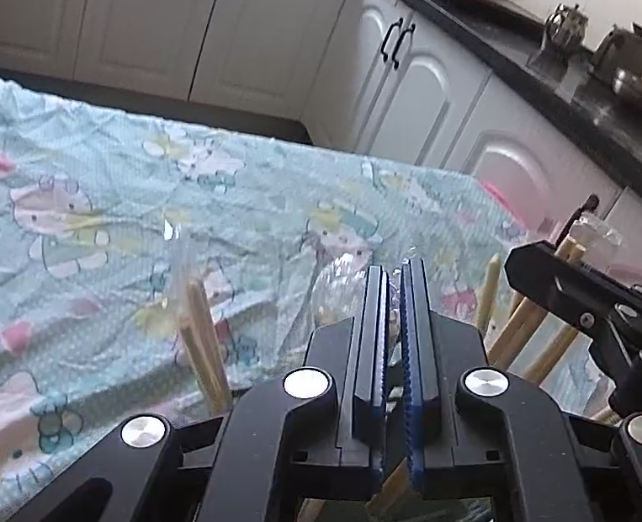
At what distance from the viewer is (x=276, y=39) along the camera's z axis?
5.168 feet

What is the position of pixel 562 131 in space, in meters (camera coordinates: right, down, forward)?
(0.380, -0.196, 0.737)

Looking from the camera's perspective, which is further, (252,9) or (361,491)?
(252,9)

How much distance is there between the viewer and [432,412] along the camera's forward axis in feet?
0.265

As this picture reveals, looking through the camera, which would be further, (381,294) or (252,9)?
(252,9)

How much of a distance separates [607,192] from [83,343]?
678 millimetres

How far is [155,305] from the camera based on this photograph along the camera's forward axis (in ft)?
1.311

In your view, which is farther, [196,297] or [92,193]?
[92,193]

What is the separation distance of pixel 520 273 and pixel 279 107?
1694 millimetres

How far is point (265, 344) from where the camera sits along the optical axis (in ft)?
1.330

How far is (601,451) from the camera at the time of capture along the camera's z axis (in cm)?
7.1

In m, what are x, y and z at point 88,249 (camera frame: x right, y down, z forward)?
(-0.199, -0.002, 0.414)

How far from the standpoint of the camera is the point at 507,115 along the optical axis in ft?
2.826

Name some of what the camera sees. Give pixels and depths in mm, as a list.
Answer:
- light blue cartoon-print cloth [51, 231]: 410 mm

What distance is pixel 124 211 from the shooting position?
46.2 cm

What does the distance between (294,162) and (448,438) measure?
57.3 cm

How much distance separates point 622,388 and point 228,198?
45.9cm

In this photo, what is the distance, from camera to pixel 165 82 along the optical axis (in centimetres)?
159.3
